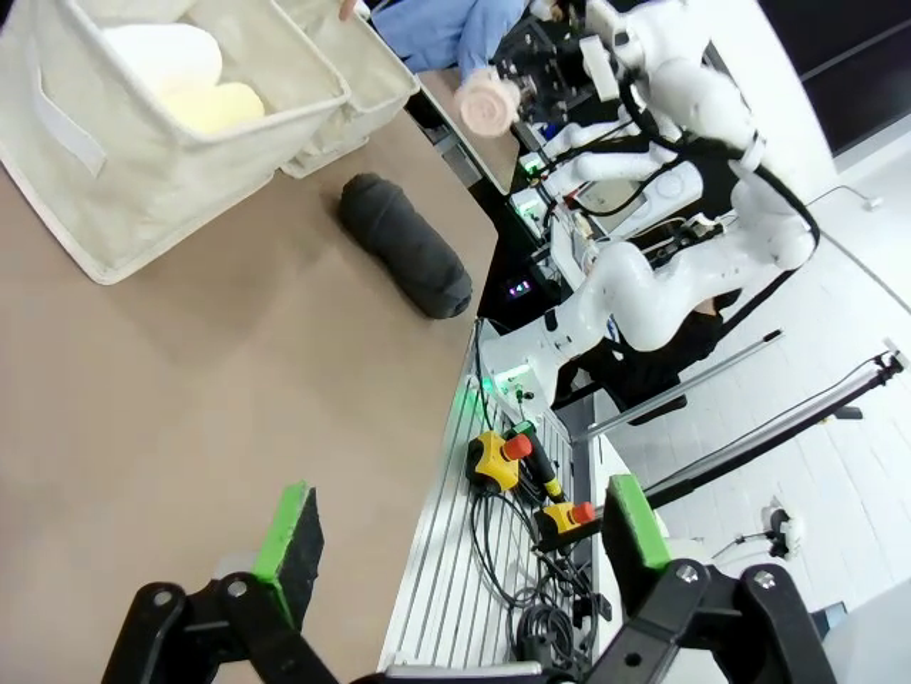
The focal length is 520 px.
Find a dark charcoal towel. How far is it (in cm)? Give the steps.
Location: (380, 220)
Endpoints: (349, 183), (464, 307)
Apparent span = sqrt((464 - 349)^2 + (307 - 183)^2) = 169 px
Physical span ≈ 20.9 cm
Distance from the camera = focal length * physical span / apparent span = 520 * 20.9 / 169 = 64.3 cm
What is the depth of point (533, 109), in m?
0.632
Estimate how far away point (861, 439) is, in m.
1.812
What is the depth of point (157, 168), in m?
0.250
